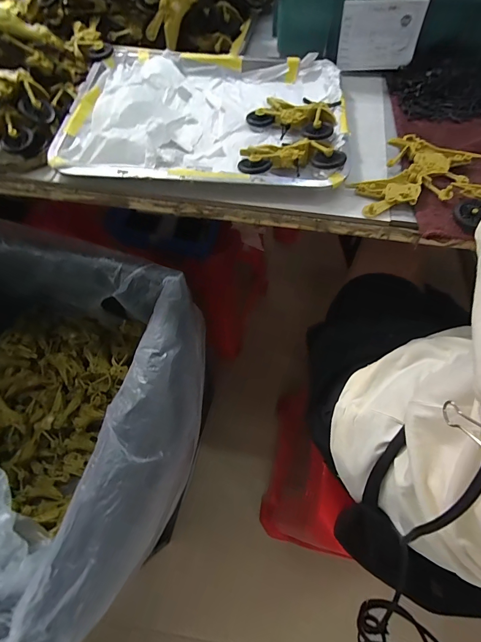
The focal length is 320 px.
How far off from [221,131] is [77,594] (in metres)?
0.521

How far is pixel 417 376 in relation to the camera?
0.360 metres

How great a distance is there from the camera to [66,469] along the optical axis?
0.608 m

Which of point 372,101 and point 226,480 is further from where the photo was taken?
point 226,480

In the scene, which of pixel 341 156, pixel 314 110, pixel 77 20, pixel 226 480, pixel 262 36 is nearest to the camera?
pixel 341 156

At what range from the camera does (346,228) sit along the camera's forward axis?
365 mm

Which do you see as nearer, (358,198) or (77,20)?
(358,198)

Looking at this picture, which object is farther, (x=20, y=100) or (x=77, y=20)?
(x=77, y=20)

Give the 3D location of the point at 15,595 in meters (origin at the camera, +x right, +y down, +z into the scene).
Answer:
(-0.228, 0.278, 0.321)

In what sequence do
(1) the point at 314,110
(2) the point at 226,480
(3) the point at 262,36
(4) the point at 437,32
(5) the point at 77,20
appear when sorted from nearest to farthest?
(1) the point at 314,110
(4) the point at 437,32
(5) the point at 77,20
(3) the point at 262,36
(2) the point at 226,480

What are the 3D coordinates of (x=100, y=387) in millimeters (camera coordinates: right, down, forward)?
(-280, 132, 634)

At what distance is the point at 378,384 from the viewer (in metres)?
0.380

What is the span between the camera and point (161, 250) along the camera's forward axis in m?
0.740

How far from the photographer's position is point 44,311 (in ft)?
2.314

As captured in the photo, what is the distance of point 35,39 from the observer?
1.327 ft

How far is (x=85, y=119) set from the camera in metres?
0.413

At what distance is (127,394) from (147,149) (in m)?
0.283

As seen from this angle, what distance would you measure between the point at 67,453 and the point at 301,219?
0.613 meters

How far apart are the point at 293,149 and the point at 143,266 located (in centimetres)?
24.9

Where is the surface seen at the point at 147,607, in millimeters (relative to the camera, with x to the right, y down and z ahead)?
(-223, 686, 759)

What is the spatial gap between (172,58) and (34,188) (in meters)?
0.281

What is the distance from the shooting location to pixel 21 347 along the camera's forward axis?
0.626 metres

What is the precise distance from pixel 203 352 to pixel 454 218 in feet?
1.259
